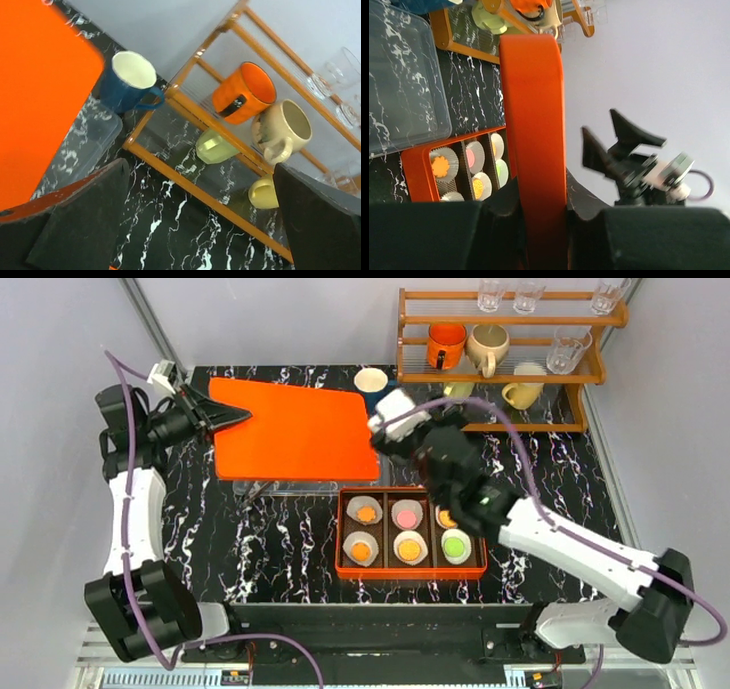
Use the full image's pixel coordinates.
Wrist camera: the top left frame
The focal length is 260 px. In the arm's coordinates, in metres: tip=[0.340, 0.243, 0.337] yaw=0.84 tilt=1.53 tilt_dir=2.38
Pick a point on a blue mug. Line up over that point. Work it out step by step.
Blue mug: at (129, 78)
Spot straight below the gripper: (71, 262)
Offset right in the picture ≈ -0.004 m
Offset up in the picture ≈ 0.286 m
Picture right, in the arm's axes = (cos(yaw), sin(yaw)) = (cos(0.84), sin(0.84)) = (0.667, 0.745)
Picture up, in the arm's axes = (-sin(yaw), cos(yaw)) = (-0.745, 0.667)
Move = offset right * picture right + offset up * picture up = -0.004 * (0.667, 0.745) + 0.286 * (-0.745, 0.667) = (-0.216, 0.188) m
Target = tip + move = (0.340, 0.243) + (-0.216, 0.188) = (0.124, 0.431) m
Length of the move = sqrt((-0.216)^2 + 0.188^2) = 0.286 m
Lined up before the move (within 0.02 m)? 0.286 >= 0.02, so no
